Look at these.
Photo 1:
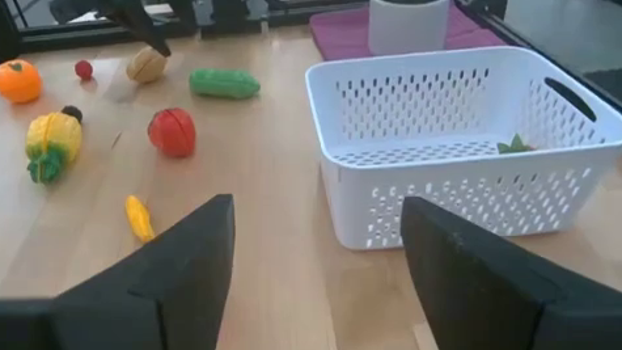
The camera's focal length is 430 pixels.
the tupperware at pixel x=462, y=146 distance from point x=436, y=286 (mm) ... 339
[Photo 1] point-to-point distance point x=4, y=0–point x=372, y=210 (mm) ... 672
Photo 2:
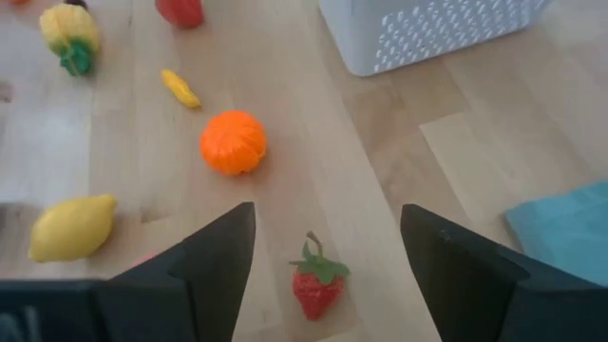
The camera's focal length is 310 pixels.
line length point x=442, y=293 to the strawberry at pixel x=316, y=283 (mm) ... 111
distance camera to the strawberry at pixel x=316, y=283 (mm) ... 184
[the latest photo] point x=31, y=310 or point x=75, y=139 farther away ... point x=75, y=139
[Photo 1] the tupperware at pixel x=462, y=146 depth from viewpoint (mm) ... 408
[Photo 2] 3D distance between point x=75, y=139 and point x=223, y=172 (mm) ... 174
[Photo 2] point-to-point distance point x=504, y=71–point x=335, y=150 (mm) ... 160
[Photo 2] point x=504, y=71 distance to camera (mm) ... 260
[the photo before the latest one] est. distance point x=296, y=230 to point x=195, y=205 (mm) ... 92
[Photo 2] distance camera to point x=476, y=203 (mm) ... 219
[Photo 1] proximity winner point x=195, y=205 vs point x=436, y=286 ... point x=436, y=286
